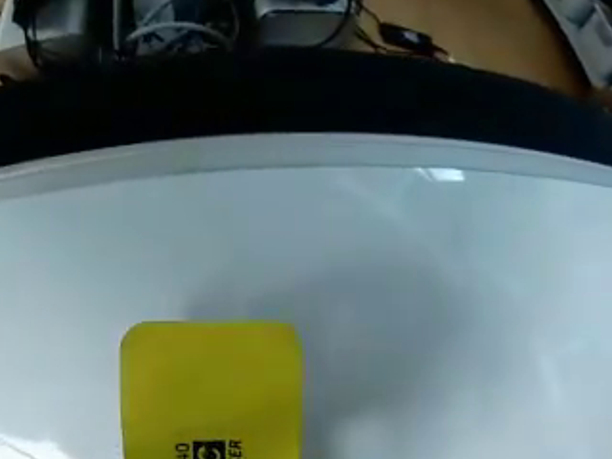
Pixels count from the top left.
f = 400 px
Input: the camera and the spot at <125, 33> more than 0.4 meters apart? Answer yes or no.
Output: Yes
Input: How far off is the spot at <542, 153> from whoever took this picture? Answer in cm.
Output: 22.1 centimeters
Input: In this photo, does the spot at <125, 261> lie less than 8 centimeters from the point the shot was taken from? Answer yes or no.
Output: No
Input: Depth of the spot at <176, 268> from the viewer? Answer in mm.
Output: 152 millimeters
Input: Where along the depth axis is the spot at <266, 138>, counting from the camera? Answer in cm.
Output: 17.7 centimeters
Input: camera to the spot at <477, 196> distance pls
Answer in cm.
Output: 19.6 centimeters
